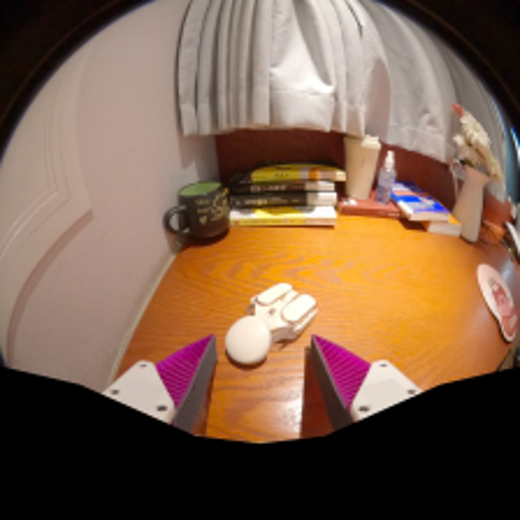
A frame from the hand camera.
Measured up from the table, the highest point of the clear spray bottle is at 0.15 metres.
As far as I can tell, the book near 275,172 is 0.40 metres from the camera.
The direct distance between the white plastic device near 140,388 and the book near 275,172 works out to 0.42 metres.
